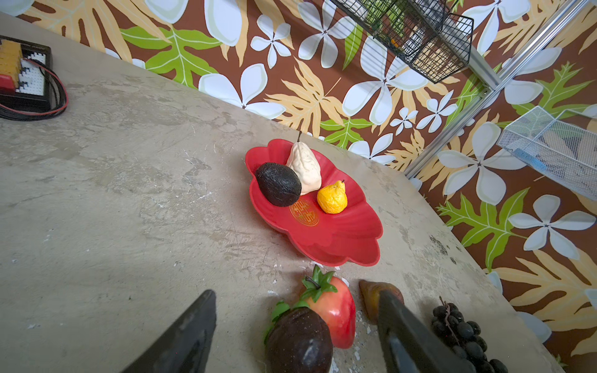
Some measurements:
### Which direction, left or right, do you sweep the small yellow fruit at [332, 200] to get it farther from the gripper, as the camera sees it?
right

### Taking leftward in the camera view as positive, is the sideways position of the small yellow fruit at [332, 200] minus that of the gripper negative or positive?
negative

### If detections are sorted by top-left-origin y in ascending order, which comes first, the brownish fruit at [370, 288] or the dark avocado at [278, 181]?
the dark avocado

